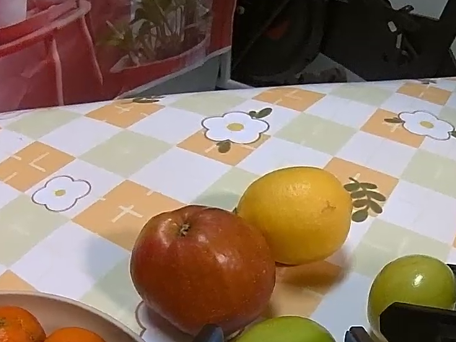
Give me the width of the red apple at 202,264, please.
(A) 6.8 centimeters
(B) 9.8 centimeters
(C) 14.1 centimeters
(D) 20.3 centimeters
(A) 6.8 centimeters
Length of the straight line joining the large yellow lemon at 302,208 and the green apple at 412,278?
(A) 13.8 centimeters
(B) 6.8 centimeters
(B) 6.8 centimeters
